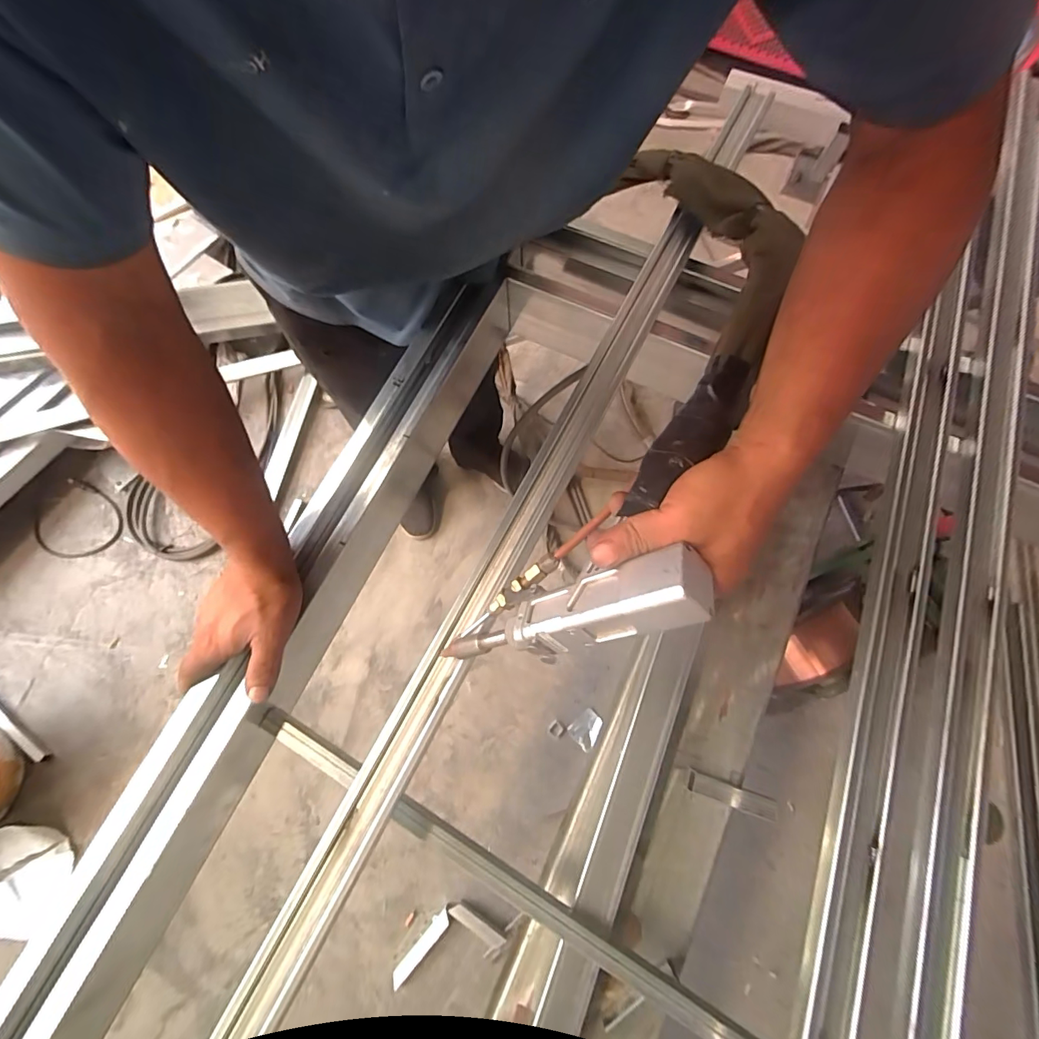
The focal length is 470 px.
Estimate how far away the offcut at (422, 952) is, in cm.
104.2
